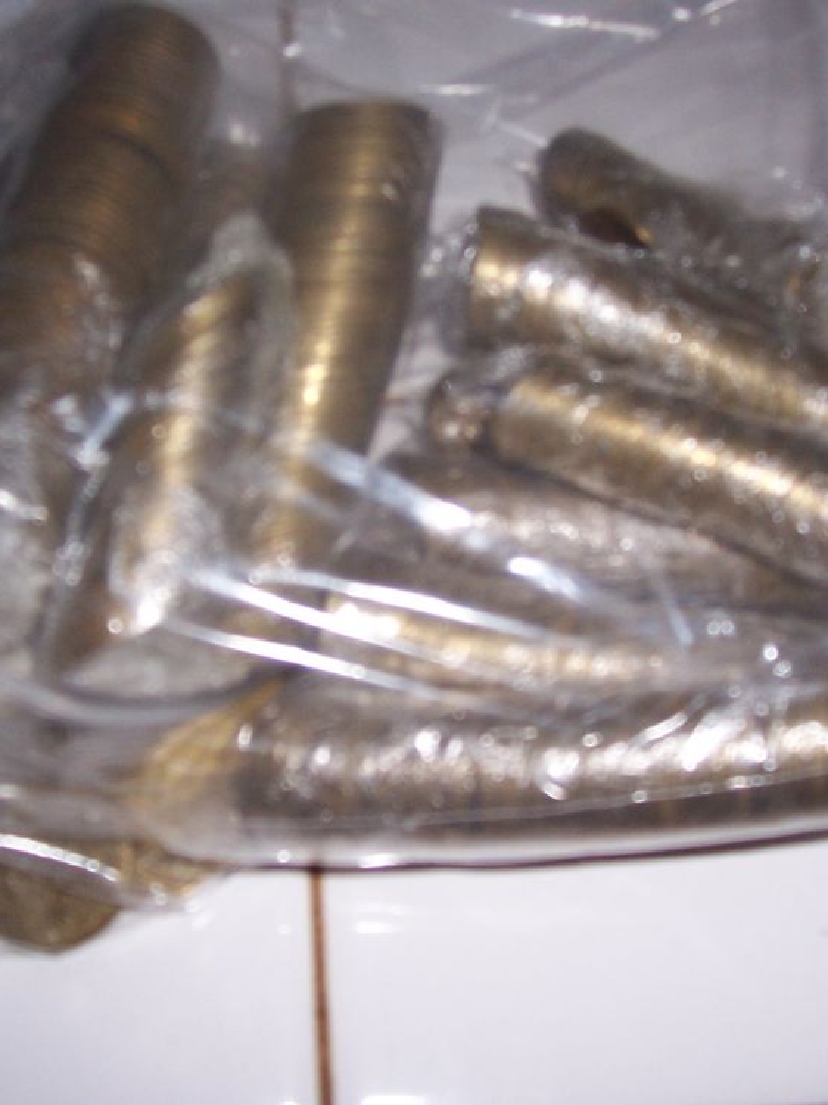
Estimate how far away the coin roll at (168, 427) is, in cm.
20.6
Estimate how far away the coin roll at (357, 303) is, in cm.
21.6
